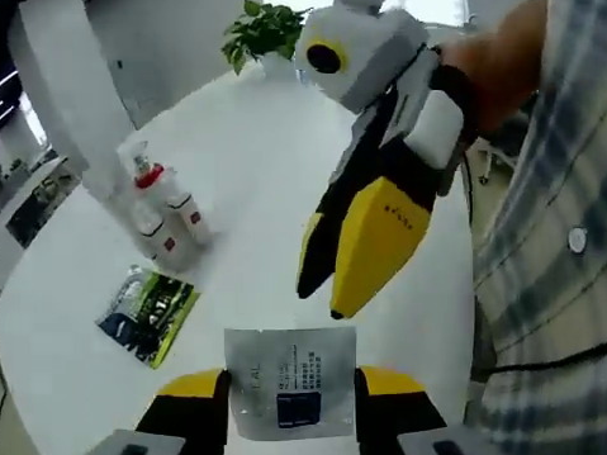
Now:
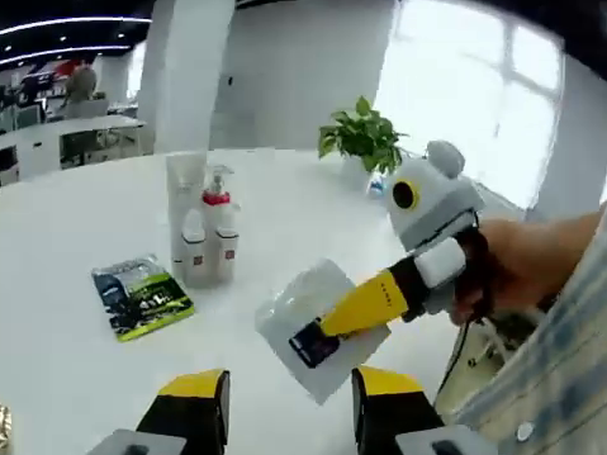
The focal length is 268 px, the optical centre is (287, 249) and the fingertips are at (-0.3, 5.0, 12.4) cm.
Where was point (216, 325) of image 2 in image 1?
[226, 289]
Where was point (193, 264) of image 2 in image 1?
[167, 250]
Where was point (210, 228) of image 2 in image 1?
[162, 207]
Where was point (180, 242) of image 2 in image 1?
[143, 240]
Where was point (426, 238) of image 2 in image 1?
[380, 94]
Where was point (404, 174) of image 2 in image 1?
[312, 35]
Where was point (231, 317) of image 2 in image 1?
[236, 271]
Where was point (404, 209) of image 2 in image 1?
[334, 73]
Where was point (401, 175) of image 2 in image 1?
[309, 38]
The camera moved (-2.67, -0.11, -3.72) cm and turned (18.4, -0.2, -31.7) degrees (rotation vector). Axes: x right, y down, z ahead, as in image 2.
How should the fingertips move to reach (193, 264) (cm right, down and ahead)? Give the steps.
In image 1: (167, 250)
Lens distortion: too large to triangulate
Depth by eye ~ 35.2 cm
Right of the camera ~ -12.9 cm
Down from the camera ~ 2.1 cm
Offset = (right, down, depth) - fingertips = (-12.9, 2.1, 35.2) - (-0.3, 5.0, 12.4) = (-12.6, -2.9, 22.8) cm
Between the fingers? no
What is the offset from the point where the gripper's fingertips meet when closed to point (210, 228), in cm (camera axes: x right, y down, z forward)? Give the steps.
In image 1: (162, 207)
Lens distortion: too large to triangulate
Depth by eye ~ 35.6 cm
Right of the camera ~ -10.4 cm
Down from the camera ~ -2.8 cm
Offset = (right, down, depth) - fingertips = (-10.4, -2.8, 35.6) - (-0.3, 5.0, 12.4) = (-10.1, -7.8, 23.2) cm
Between the fingers? no
